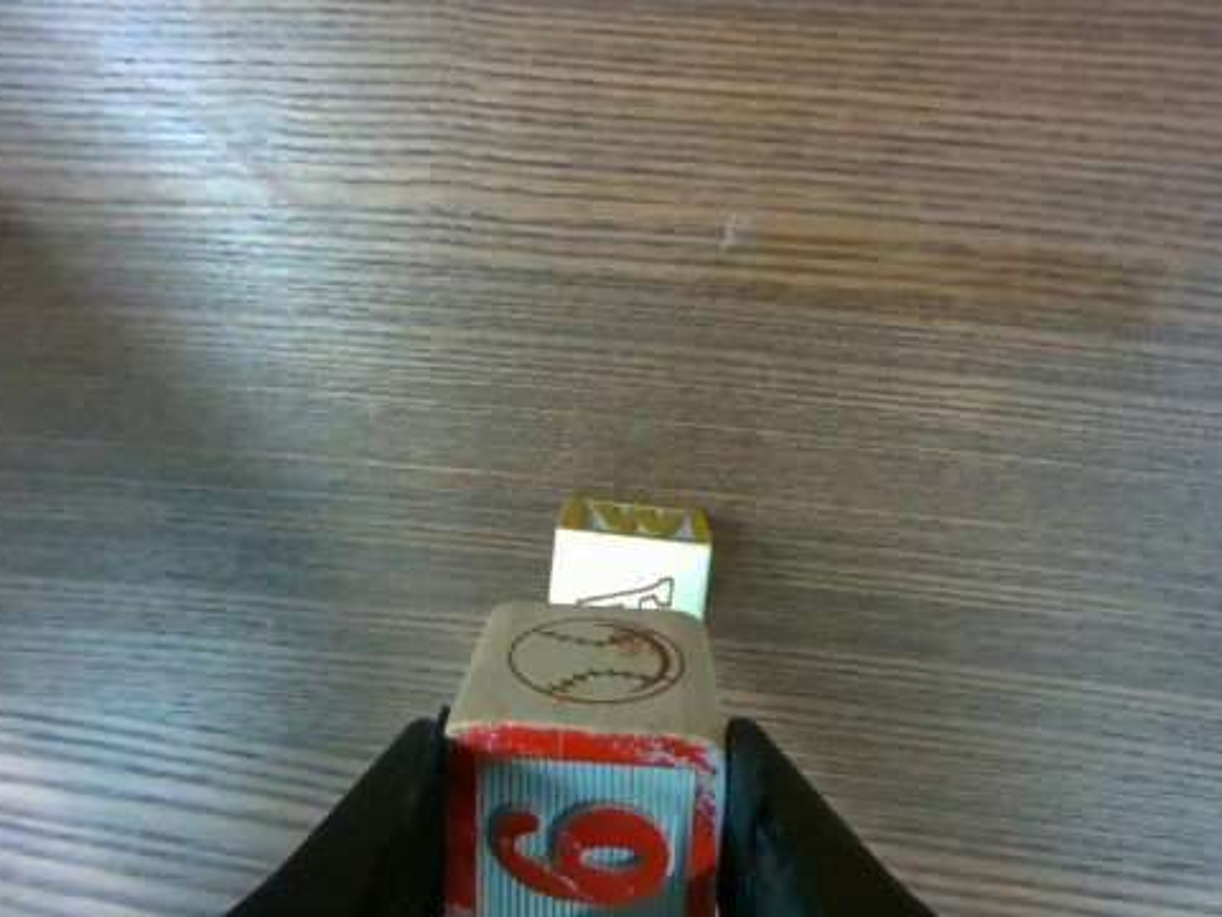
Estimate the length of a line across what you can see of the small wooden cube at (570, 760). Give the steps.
Physical size ≈ 2.8 cm
Edge pixels: (449, 760), (724, 760)
Apparent size = 724 - 449 = 275 px
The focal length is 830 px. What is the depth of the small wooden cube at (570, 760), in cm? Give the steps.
Distance from the camera = focal length × physical size / apparent size = 830 × 2.8 / 275 = 8.5 cm
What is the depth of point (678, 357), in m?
0.180
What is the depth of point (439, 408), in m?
0.186
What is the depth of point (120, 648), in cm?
20.2
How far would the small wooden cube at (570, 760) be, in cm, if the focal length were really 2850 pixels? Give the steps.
Distance from the camera = focal length × physical size / apparent size = 2850 × 2.8 / 275 = 29.0 cm
